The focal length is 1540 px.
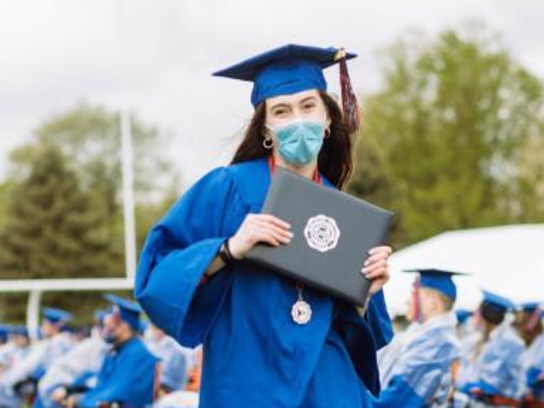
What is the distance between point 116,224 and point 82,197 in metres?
4.50

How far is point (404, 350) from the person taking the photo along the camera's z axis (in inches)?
333

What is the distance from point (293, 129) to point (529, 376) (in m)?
12.6

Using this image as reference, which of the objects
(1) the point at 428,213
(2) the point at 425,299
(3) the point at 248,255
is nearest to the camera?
(3) the point at 248,255

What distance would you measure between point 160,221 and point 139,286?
0.68ft

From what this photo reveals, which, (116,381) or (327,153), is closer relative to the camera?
(327,153)

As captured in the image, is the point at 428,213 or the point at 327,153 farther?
the point at 428,213

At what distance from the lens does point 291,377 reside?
4384 millimetres

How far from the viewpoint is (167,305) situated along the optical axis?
171 inches

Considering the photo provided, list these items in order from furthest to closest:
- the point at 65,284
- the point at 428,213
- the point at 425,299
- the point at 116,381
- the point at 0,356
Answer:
the point at 428,213 → the point at 65,284 → the point at 0,356 → the point at 116,381 → the point at 425,299

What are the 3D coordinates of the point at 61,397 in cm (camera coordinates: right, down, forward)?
(-222, 204, 1630)

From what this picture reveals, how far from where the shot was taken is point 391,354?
28.2 feet

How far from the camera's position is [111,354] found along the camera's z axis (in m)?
14.3

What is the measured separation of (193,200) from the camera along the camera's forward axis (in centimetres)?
459

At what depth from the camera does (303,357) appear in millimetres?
4415

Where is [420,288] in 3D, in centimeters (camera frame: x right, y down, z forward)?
(90, 51, 935)

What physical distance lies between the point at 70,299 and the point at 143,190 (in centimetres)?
1089

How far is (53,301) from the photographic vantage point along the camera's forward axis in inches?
2118

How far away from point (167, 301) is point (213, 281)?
190 millimetres

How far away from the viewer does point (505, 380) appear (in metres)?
14.5

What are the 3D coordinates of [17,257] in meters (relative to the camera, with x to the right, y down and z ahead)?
(-9.43, 1.97, 57.17)

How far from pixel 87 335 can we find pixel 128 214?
22.7 ft
